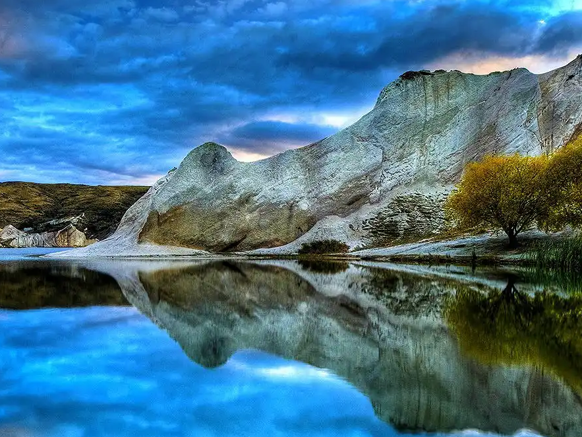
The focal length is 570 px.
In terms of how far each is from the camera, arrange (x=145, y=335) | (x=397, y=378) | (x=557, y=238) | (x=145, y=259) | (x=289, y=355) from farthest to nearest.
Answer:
1. (x=145, y=259)
2. (x=557, y=238)
3. (x=145, y=335)
4. (x=289, y=355)
5. (x=397, y=378)

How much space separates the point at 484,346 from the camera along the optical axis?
7607 mm

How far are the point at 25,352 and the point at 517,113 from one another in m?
42.0

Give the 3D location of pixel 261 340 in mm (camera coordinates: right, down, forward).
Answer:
(-451, 1844, 8492)

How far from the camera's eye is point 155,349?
25.6 ft

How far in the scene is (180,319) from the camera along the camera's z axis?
10.7 m

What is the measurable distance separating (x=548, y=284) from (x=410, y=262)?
45.5 ft

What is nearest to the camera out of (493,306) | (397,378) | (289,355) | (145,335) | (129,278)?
(397,378)

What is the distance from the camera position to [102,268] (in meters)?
29.5

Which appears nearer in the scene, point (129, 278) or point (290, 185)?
point (129, 278)

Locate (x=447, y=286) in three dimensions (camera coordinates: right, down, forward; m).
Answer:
(4.58, 2.03, 17.00)

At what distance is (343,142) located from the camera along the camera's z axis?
48.3 m

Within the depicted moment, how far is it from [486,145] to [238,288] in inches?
1277

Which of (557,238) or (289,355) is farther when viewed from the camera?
(557,238)

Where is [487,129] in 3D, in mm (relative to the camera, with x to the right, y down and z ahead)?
(14809, -6588, 44575)

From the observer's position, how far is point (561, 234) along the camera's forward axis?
3369 cm

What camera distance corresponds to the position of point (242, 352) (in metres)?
7.68

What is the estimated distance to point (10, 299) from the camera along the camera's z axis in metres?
14.3

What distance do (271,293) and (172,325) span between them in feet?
18.1

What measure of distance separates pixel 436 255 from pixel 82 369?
101 feet

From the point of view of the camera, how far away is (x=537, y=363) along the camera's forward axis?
6.60 meters

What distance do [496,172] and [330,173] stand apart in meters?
16.4

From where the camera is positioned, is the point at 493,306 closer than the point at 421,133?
Yes
